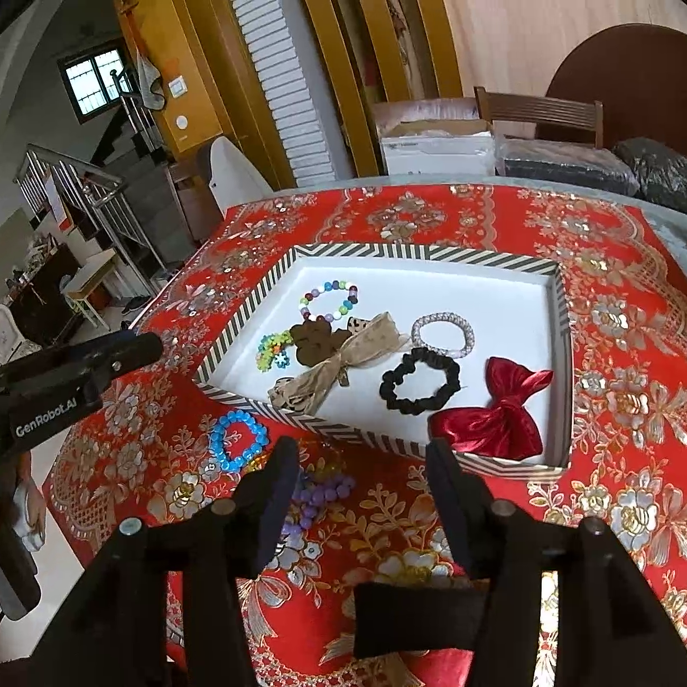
1. Which vertical rule-of-thirds line is the red satin bow at (501, 430) farther from: right or left? Format: JSON
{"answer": "left"}
2. If you pull the red satin bow at (501, 430) toward the centre of the photo, on which side of it are you, right or left? Format: JSON
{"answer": "left"}
